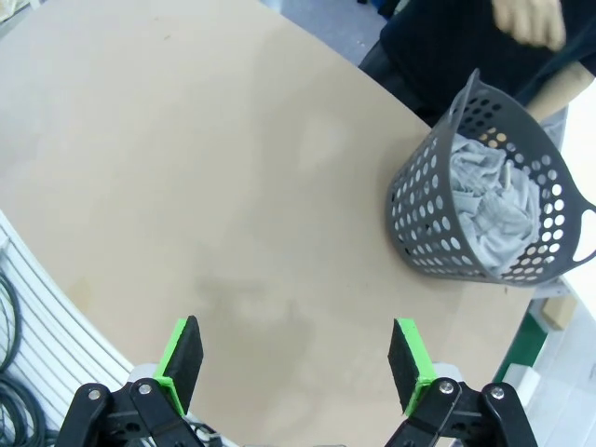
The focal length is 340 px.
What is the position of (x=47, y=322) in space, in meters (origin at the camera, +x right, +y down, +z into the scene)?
(-0.462, 0.166, 0.484)

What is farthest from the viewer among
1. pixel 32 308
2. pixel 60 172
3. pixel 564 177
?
pixel 32 308

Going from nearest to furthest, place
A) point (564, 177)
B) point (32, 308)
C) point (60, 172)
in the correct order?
point (564, 177)
point (60, 172)
point (32, 308)

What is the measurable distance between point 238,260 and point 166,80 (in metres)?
0.311

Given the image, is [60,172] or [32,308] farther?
[32,308]

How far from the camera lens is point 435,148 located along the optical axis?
327mm

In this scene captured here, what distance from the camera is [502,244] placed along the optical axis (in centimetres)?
37.6

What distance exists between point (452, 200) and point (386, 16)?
2009mm

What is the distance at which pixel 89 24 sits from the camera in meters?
0.468

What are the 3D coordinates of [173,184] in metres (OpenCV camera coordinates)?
(-0.173, -0.066, 0.445)

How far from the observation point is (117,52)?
0.467m

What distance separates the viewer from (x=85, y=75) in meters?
0.448

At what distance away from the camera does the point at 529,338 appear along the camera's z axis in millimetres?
1238

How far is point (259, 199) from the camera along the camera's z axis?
46.4 centimetres

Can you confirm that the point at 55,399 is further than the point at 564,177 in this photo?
Yes

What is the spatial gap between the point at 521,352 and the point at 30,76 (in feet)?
6.180

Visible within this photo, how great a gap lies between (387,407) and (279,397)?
0.163 m

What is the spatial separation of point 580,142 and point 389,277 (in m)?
0.750

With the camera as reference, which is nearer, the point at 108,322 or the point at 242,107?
the point at 108,322

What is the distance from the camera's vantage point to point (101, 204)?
0.418 m

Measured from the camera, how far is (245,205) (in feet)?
1.505

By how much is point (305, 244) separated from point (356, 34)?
1.692 metres

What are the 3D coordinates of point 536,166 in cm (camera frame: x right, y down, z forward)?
(33.1, -9.2, 38.0)
